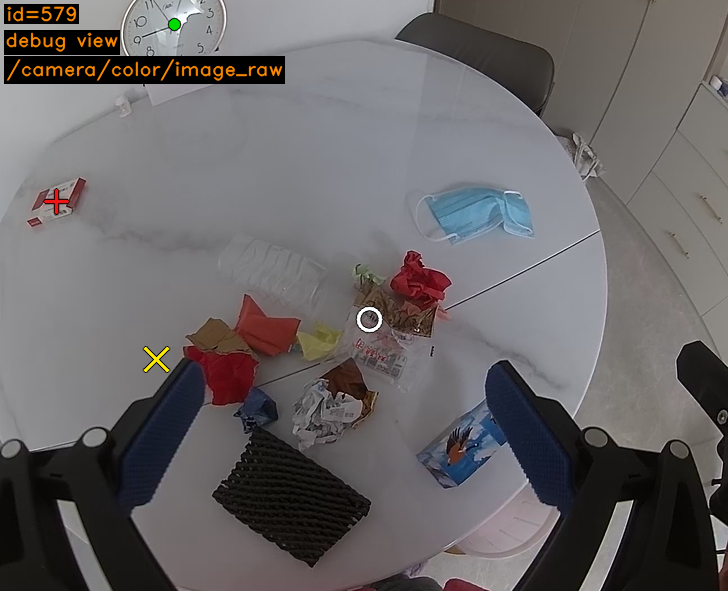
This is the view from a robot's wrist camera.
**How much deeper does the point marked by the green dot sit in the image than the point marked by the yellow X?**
About 15.3 centimetres.

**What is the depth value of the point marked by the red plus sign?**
About 44.6 centimetres.

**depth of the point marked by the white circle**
About 35.9 centimetres.

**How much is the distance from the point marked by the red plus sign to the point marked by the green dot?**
About 46.9 centimetres.

